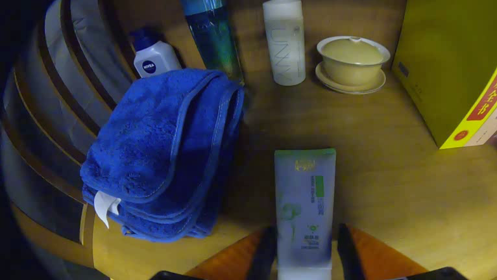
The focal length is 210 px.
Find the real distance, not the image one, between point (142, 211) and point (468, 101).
26.9 cm
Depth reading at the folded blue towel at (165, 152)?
15.6 cm
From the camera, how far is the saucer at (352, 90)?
21.9 cm
